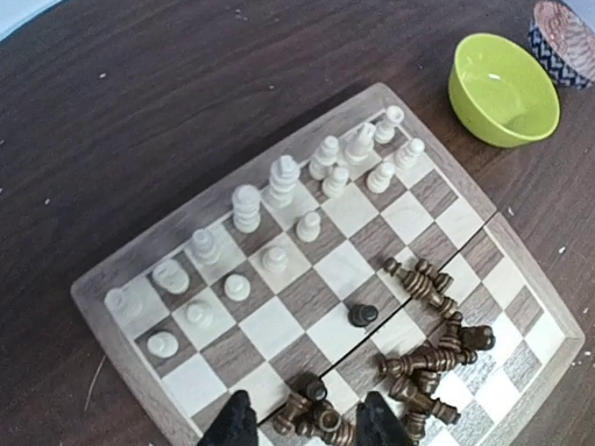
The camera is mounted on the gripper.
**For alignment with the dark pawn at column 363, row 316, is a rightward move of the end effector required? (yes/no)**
yes

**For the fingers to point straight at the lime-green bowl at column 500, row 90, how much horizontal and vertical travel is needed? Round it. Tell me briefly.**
19 cm to the right and 5 cm up, roughly.

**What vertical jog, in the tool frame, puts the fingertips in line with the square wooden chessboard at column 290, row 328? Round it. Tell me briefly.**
It's 8 cm down in the gripper's frame.

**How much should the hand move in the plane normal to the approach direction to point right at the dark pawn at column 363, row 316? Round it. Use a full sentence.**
Move the gripper 3 cm to the right and 7 cm down.

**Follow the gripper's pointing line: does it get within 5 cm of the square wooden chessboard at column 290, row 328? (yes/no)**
no

